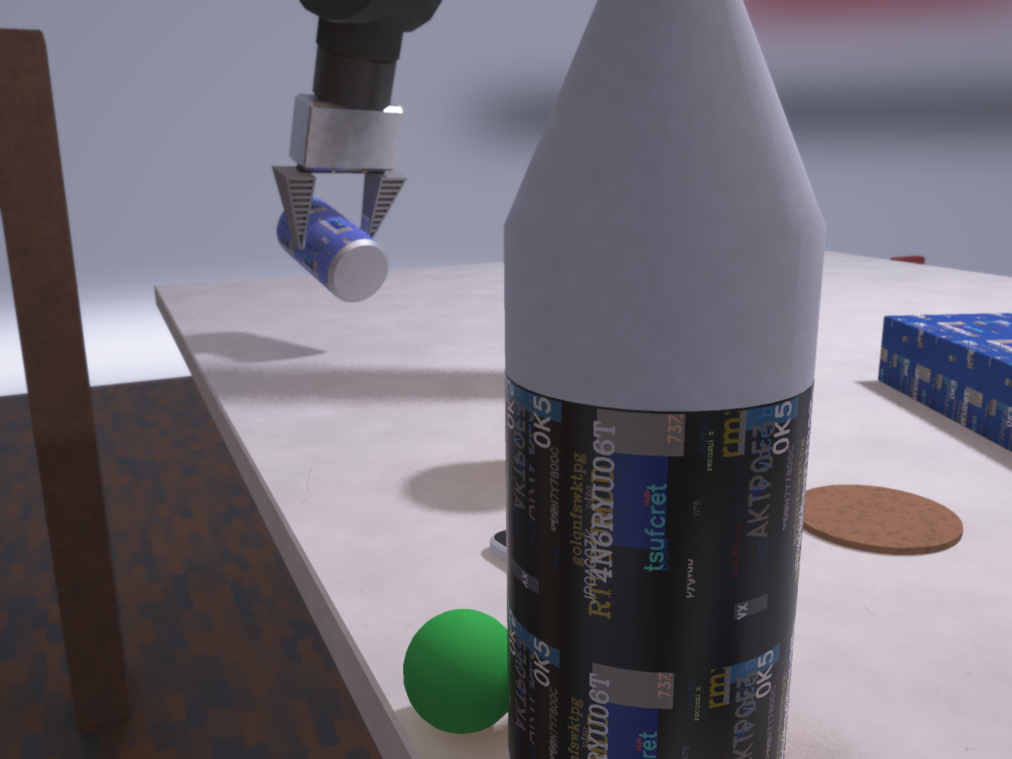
<question>How far is the coaster at column 880, row 519 beyond the ball at column 458, row 671 as seen from the camera? [m] Return JSON.</question>
<answer>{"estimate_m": 0.189}</answer>
<question>How far is the can at column 337, row 253 beyond pixel column 496, row 424 as seen from the camera? [m] Return JSON.</question>
<answer>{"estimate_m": 0.169}</answer>
<question>How far is pixel column 495, row 471 beyond pixel column 608, row 605 as seen from the camera? [m] Return JSON.</question>
<answer>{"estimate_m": 0.379}</answer>
<question>How far is pixel column 500, row 464 beyond pixel column 679, row 212 as seen from the camera? [m] Return JSON.</question>
<answer>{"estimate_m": 0.414}</answer>
<question>depth of pixel column 605, row 449
[m] Return JSON.</question>
<answer>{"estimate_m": 0.199}</answer>
<question>How far is it from the can at column 337, row 253 over to the coaster at column 880, row 519? [m] Return JSON.</question>
<answer>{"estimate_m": 0.542}</answer>
<question>Depth of pixel column 551, row 341 from the viewer? [m] Return JSON.</question>
<answer>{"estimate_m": 0.202}</answer>
